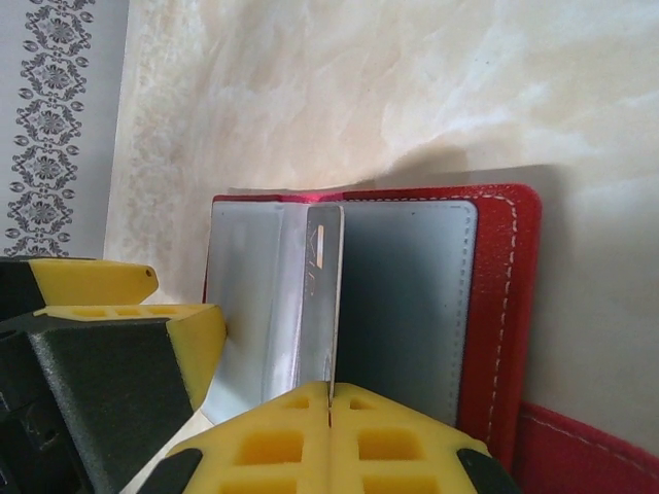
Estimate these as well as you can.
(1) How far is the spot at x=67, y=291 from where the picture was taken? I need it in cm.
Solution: Around 21cm.
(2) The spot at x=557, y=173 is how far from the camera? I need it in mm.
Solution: Around 77mm.
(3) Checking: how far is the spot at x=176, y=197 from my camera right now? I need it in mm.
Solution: Around 277mm.
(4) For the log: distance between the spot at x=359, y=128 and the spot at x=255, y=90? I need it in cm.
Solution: Around 8cm.
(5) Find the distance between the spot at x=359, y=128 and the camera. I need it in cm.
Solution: Around 12cm.
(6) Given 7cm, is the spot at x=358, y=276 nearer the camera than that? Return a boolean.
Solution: False
